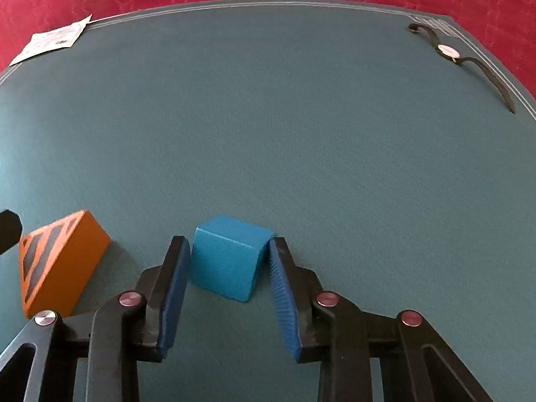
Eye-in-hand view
If this photo were rotated 90 degrees counterclockwise, would the blue block @ (x=229, y=247) be below or above the orange block @ (x=58, y=256)?
(a) above
(b) below
a
For a vector drawn from the orange block @ (x=58, y=256) to the blue block @ (x=229, y=247) in image coordinates, does its horizontal component point left or right?
(a) right
(b) left
a
